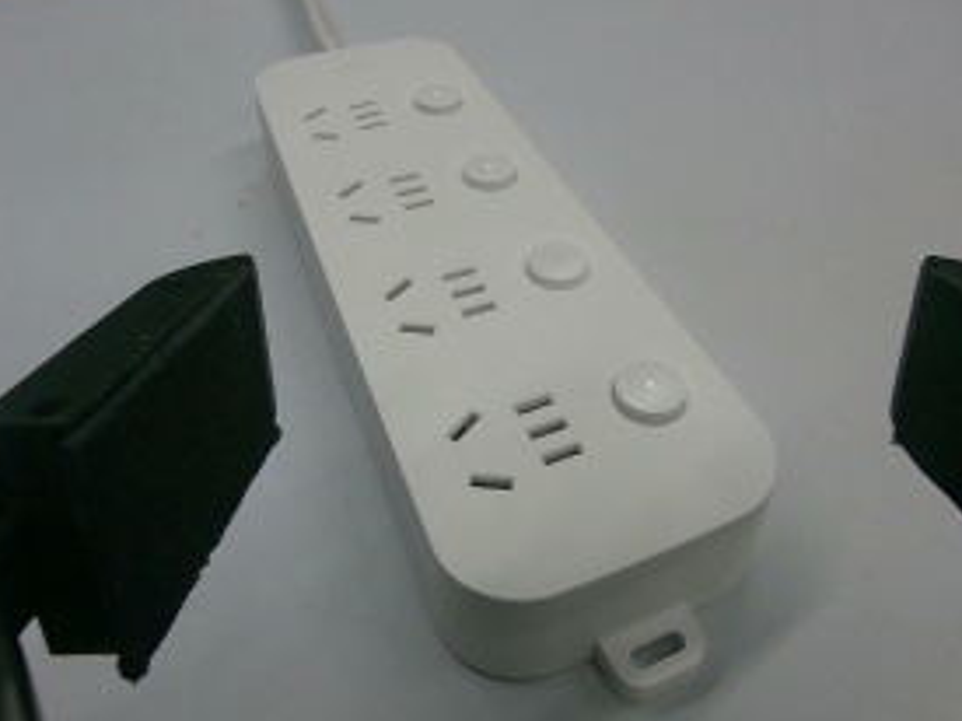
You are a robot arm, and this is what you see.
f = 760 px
The physical width of the round switch button at (648, 383) comes out to 0.6 inches.
